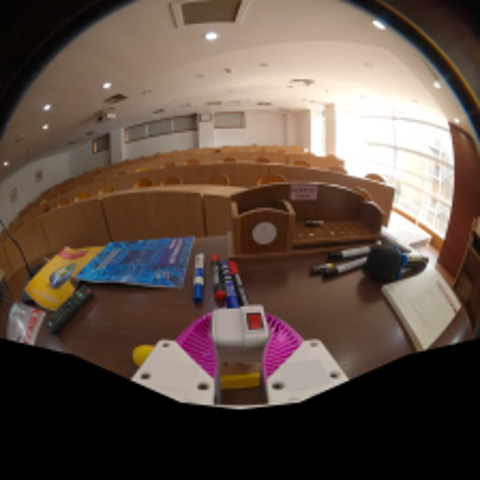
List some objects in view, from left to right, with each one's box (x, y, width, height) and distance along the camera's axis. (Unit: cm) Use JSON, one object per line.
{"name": "blue book", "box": [77, 238, 118, 49], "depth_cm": 39.2}
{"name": "yellow object", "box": [133, 345, 126, 45], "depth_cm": 15.4}
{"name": "blue marker", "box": [193, 253, 11, 51], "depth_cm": 32.6}
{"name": "red marker", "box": [210, 253, 17, 47], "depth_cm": 29.6}
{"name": "blue marker", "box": [221, 261, 19, 48], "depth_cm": 27.8}
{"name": "black marker", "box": [229, 261, 20, 45], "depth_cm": 35.3}
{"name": "wooden desk organizer", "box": [231, 182, 153, 75], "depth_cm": 48.0}
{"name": "black marker", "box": [321, 257, 48, 22], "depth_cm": 33.6}
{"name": "black marker", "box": [328, 246, 43, 13], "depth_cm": 38.2}
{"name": "black microphone", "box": [364, 246, 65, 35], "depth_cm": 29.0}

